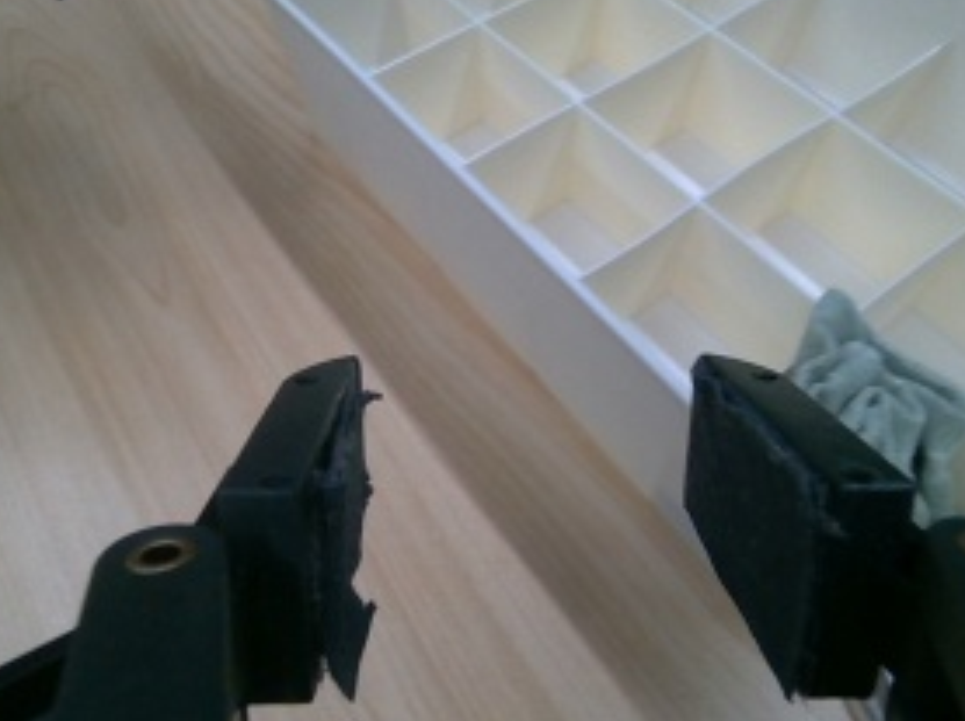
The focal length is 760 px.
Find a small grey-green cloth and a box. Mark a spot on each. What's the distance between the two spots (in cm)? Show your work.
Small grey-green cloth: at (907, 409), depth ≈ 19.3 cm
Box: at (681, 134), depth ≈ 31.2 cm
Offset in the image plane ≈ 10.9 cm
Depth offset = 31.2 − 19.3 = 11.9 cm
Distance = √(offset in the image plane² + depth offset²) = √(10.9² + 11.9²) = 16.1 cm
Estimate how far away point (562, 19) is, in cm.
30.7
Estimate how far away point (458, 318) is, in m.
0.277
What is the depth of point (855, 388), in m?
0.197
